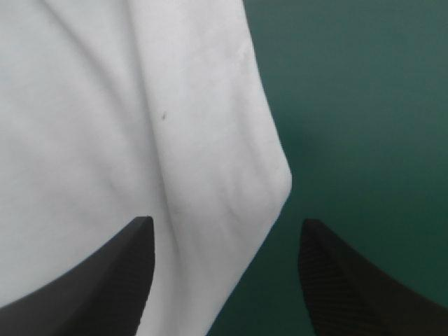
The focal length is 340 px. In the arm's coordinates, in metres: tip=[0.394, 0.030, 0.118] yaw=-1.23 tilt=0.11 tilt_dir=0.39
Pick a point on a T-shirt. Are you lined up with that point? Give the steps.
T-shirt: pixel (141, 126)
Where the gripper would land: (226, 197)
Gap right in the picture ~ -0.039 m
Gap up in the picture ~ 0.033 m
Picture right, in the arm's axes = (cos(yaw), sin(yaw)) = (cos(-1.23), sin(-1.23)) = (0.334, -0.942)
Picture up, in the arm's axes = (-sin(yaw), cos(yaw)) = (0.942, 0.334)
Move = gap right * picture right + gap up * picture up = -0.039 * (0.334, -0.942) + 0.033 * (0.942, 0.334) = (0.018, 0.048) m
Goal = tip + move = (0.394, 0.030) + (0.018, 0.048) = (0.412, 0.078) m
Distance to move = sqrt(0.018**2 + 0.048**2) = 0.051 m
Lined up (within 0.02 m)? 0.051 >= 0.02, so no
